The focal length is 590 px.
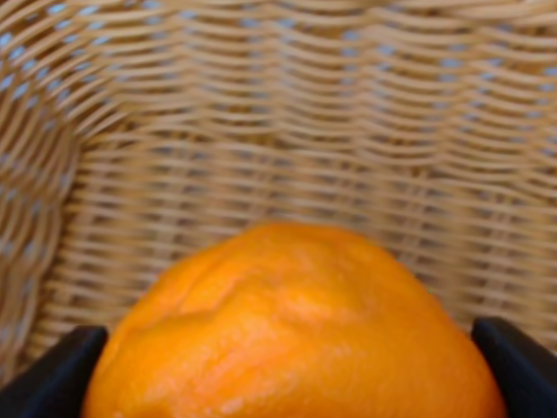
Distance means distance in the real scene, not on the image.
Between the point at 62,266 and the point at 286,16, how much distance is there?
0.363 feet

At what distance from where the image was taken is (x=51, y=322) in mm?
197

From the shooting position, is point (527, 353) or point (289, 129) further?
point (289, 129)

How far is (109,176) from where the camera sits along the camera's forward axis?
0.209m

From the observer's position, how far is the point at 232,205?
0.679 ft

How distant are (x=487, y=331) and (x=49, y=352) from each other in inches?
3.36

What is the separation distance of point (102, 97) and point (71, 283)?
0.207 ft

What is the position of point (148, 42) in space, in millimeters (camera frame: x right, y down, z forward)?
(-39, -50, 180)

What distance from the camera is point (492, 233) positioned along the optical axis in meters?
0.207

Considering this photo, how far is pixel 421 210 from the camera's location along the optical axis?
208 millimetres

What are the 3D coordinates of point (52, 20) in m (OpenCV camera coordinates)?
(-0.063, -0.052, 0.165)

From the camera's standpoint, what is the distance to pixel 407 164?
208 mm

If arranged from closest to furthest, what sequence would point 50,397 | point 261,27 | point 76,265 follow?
1. point 50,397
2. point 261,27
3. point 76,265

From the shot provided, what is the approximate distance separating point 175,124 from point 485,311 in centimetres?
12.3

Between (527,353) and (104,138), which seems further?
(104,138)

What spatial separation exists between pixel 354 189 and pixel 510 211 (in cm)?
5.4

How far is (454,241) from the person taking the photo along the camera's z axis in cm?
20.6

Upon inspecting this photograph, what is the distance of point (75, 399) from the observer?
0.361ft

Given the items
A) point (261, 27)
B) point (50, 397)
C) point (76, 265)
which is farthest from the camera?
point (76, 265)

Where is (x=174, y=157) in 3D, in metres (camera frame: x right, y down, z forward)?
(-0.037, -0.018, 0.209)

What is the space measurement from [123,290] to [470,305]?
11.6cm

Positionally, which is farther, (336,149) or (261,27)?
(336,149)

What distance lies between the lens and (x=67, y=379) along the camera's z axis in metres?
0.109
